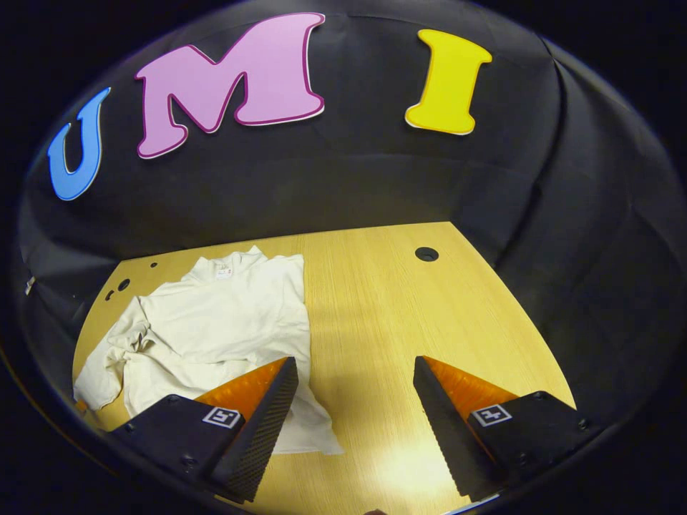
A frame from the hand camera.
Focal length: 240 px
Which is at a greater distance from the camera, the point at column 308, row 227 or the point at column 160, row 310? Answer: the point at column 308, row 227
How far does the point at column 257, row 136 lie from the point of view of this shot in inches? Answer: 13.0 inches
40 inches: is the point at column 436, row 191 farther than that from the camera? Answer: no
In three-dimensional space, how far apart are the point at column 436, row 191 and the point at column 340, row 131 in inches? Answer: 11.6 inches
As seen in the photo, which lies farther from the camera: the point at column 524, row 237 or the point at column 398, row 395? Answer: the point at column 524, row 237
